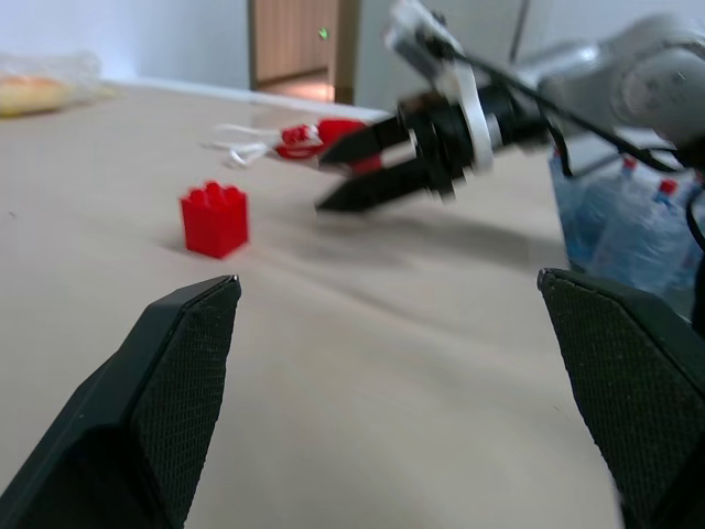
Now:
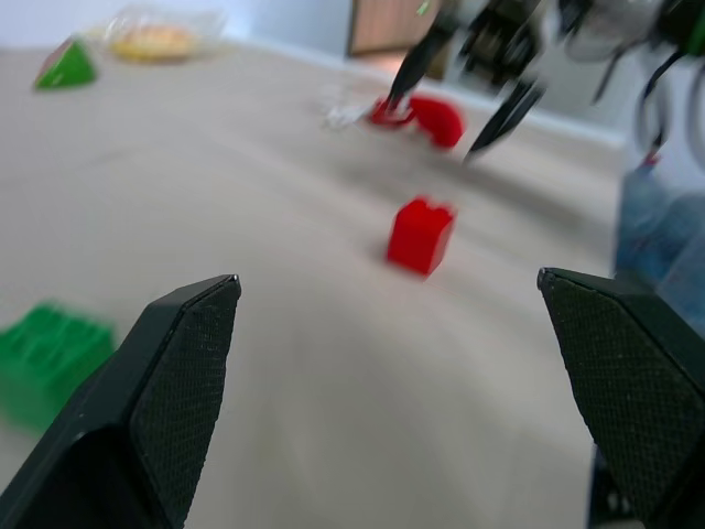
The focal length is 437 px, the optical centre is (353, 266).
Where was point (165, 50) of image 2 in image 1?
[30, 99]
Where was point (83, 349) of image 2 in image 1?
out of view
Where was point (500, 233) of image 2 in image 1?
[452, 265]
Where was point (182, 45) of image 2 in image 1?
[51, 92]
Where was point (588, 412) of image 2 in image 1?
on the gripper
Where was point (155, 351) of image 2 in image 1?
on the gripper
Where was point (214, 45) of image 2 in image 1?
[93, 89]
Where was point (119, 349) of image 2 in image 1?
on the gripper
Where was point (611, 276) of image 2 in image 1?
hidden
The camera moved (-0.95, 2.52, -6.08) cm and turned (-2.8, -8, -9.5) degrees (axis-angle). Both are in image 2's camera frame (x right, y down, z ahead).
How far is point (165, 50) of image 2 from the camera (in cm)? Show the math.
Match in image 1: (30, 99)
Lens distortion: too large to triangulate
Depth by eye ≈ 63.8 cm
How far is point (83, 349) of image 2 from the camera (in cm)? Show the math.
Match in image 1: out of view, so can't triangulate
Depth by eye ≈ 15.1 cm
